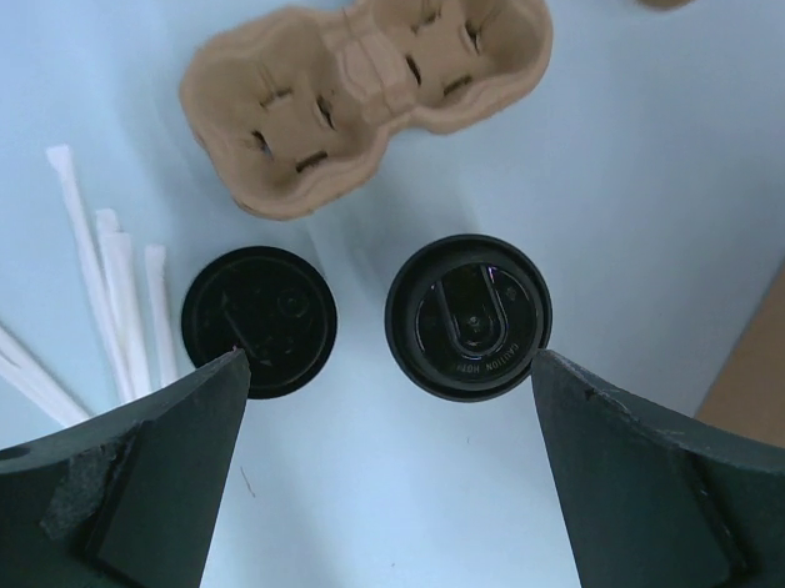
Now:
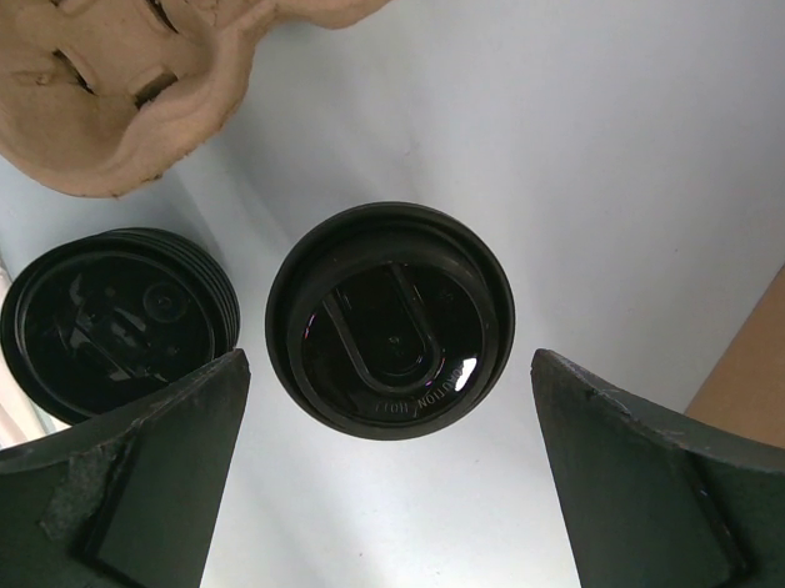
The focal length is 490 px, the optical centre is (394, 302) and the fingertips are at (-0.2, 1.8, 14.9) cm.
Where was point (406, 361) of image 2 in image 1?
[480, 335]
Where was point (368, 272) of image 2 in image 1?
[464, 270]
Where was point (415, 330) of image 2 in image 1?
[487, 315]
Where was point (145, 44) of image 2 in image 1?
[312, 134]
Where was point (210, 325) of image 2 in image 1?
[326, 319]
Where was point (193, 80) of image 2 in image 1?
[342, 156]
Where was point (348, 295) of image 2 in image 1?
[448, 285]
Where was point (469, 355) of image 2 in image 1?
[523, 334]
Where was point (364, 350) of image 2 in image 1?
[454, 323]
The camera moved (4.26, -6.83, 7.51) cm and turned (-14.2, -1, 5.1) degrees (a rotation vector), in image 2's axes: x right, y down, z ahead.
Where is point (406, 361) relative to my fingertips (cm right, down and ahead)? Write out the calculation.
Same point in image 1: (480, 335)
Lens distortion: small
Corrected for the turn = (480, 335) rotated by (14.2, 1, -5.1) degrees = (487, 204)
Parallax in y = 204 - 361 = -157 px
Pixels from centre = 204 - 302 = -98 px
Depth = (focal length * move down - pixels from centre * move ahead) / parallax = (490 * (-6.83) - (-98) * 7.51) / (-157) = (-3346.7 - (-735.98)) / (-157) = -2610.72 / (-157) = 16.6 cm
Right of the camera = (x - centre x) * depth / focal length = (406 - 394) * 16.6 / 490 = 0.4 cm
Down from the camera = (y - centre y) * depth / focal length = (361 - 302) * 16.6 / 490 = 2.0 cm
From the fingertips = (right, down, depth) - fingertips = (0.4, 2.0, 16.6) - (-0.2, 1.8, 14.9) = (0.6, 0.2, 1.7) cm
Between the fingers? maybe
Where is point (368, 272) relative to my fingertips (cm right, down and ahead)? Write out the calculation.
Same point in image 1: (464, 270)
Lens distortion: small
Corrected for the turn = (464, 270) rotated by (14.2, 1, -5.1) degrees = (468, 136)
Parallax in y = 136 - 272 = -136 px
Pixels from centre = 136 - 302 = -166 px
Depth = (focal length * move down - pixels from centre * move ahead) / parallax = (490 * (-6.83) - (-166) * 7.51) / (-136) = (-3346.7 - (-1246.66)) / (-136) = -2100.04 / (-136) = 15.4 cm
Right of the camera = (x - centre x) * depth / focal length = (368 - 394) * 15.4 / 490 = -0.8 cm
Down from the camera = (y - centre y) * depth / focal length = (272 - 302) * 15.4 / 490 = -0.9 cm
From the fingertips = (right, down, depth) - fingertips = (-0.8, -0.9, 15.4) - (-0.2, 1.8, 14.9) = (-0.6, -2.7, 0.5) cm
Between the fingers? no
